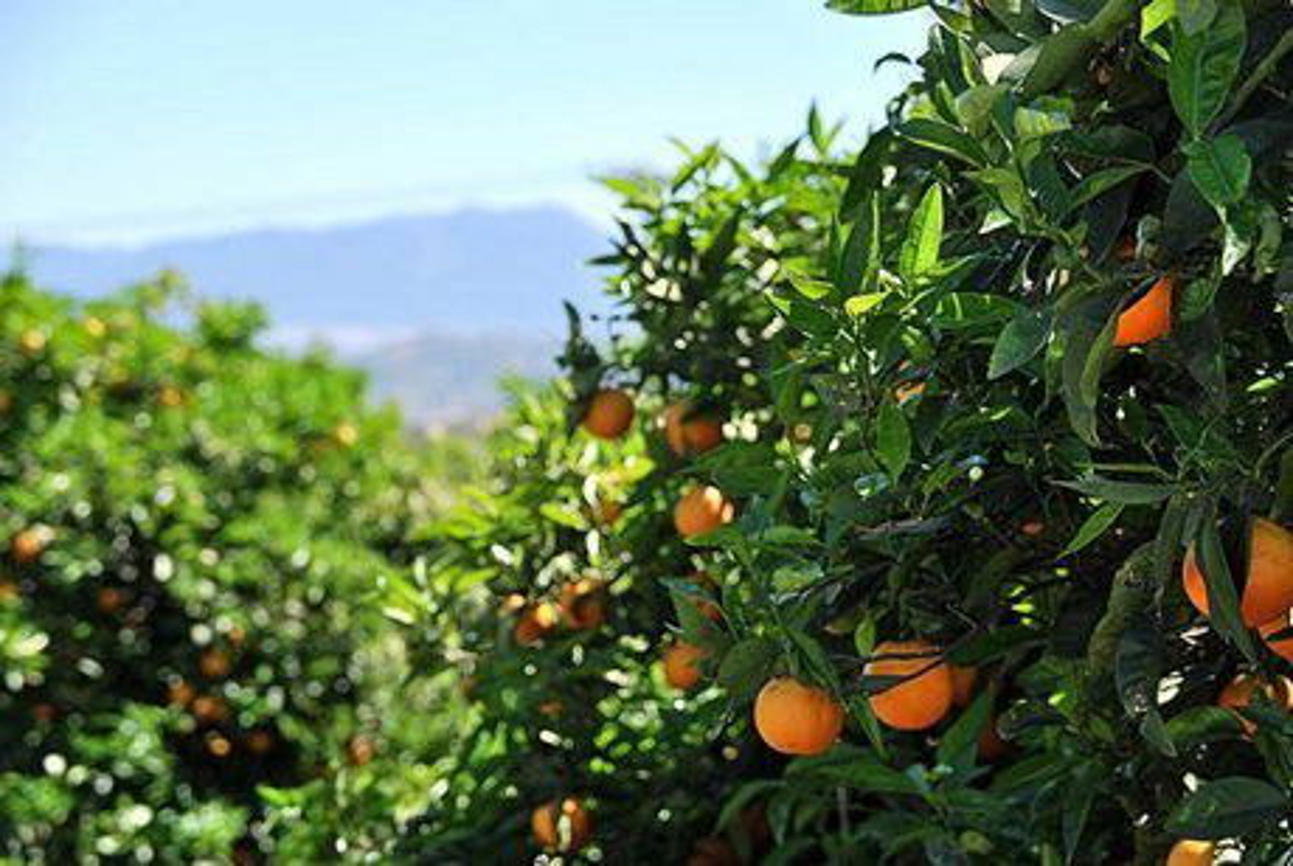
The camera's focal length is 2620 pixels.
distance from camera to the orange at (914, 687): 2.1 m.
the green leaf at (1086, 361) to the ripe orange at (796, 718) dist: 0.5 m.
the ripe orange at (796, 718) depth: 2.1 m.
